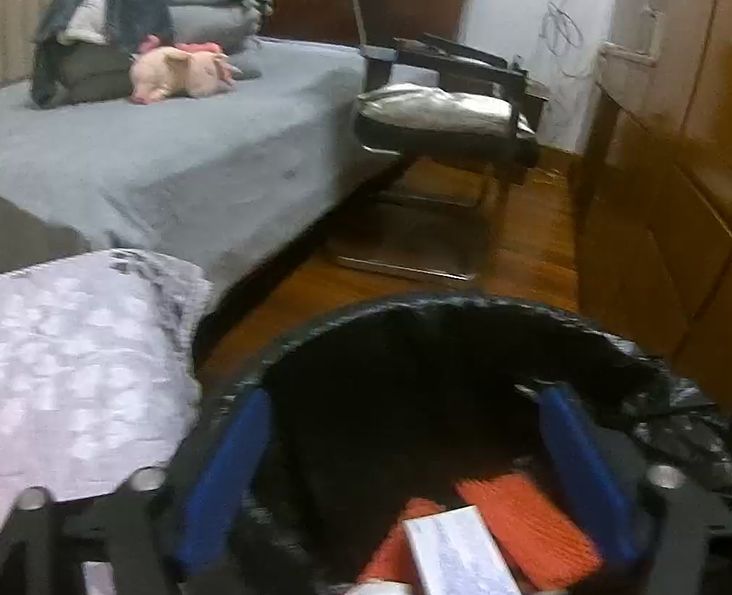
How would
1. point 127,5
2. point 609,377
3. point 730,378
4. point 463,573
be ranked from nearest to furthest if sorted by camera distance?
point 463,573 < point 609,377 < point 730,378 < point 127,5

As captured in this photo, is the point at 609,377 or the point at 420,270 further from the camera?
the point at 420,270

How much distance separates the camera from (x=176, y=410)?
268 millimetres

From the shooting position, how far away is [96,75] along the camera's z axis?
1.068 m

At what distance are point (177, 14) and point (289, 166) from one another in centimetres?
69.1

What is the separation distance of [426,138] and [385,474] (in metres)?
0.890

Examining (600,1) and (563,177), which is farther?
(563,177)

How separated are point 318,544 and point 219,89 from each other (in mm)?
1158

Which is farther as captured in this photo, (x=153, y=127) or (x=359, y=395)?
(x=153, y=127)

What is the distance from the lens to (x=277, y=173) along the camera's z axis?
972mm

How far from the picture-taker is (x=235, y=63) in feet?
3.981

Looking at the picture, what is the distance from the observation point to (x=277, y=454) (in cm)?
26.5

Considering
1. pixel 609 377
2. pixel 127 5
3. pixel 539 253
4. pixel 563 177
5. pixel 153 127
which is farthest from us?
pixel 563 177

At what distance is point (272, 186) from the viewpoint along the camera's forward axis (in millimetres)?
970

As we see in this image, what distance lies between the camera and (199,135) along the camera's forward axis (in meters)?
0.787

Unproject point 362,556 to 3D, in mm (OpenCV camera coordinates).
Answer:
(-7, 207, 309)

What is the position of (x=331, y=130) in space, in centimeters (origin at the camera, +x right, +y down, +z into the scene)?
(-10.1, -45.4, 114.9)

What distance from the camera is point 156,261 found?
1.343 feet

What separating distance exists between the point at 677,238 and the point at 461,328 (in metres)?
0.532

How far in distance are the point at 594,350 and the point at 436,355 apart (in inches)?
4.90

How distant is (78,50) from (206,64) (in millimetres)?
485

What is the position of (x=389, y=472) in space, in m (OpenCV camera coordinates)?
(0.016, 0.138, 0.330)

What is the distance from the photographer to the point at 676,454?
225 mm
